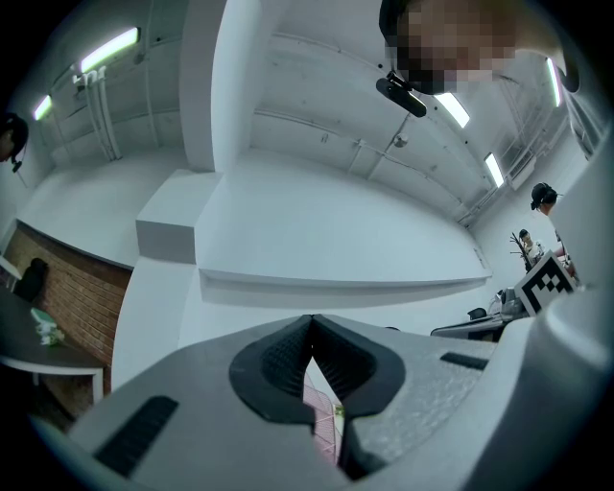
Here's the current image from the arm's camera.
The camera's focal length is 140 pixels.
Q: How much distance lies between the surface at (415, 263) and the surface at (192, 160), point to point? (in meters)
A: roughly 2.137 meters
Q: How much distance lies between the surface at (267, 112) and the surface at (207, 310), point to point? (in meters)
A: roughly 2.065 meters
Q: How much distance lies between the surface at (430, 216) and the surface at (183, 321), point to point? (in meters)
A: roughly 3.379 meters
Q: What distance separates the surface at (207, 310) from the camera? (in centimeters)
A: The surface at (207, 310) sits about 72.9 centimeters away.
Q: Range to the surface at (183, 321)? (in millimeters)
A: The depth is 514 millimeters.
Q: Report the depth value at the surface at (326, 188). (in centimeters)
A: Its depth is about 151.4 centimeters.
